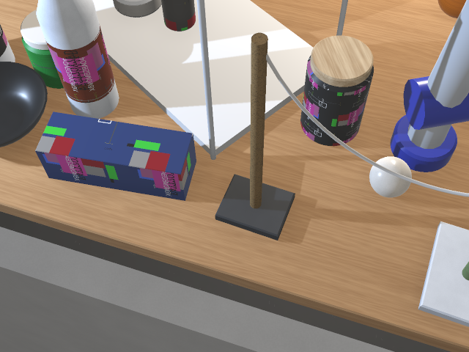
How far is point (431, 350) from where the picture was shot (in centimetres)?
145.1

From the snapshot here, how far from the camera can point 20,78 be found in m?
0.955

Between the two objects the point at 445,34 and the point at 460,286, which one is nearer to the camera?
the point at 460,286

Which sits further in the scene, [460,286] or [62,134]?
[62,134]

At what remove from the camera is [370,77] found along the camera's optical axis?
31.90 inches

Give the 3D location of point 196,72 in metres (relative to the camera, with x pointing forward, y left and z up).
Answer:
(0.971, 0.061, 0.165)

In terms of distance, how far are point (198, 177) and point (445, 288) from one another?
365mm

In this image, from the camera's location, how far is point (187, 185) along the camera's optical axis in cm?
85.7

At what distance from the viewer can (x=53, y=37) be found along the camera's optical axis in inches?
31.53

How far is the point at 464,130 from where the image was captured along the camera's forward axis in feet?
3.018

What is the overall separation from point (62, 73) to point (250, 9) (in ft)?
1.158

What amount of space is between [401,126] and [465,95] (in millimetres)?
129

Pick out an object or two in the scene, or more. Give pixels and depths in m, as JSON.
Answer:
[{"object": "jar", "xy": [336, 89], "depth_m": 0.799}]

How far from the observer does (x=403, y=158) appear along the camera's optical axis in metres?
0.873

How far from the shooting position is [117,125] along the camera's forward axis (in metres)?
0.848

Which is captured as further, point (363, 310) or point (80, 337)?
point (363, 310)

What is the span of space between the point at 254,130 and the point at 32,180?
37.6cm

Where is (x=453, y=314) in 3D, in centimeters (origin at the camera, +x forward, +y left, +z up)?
(75.1, -26.9, -17.0)
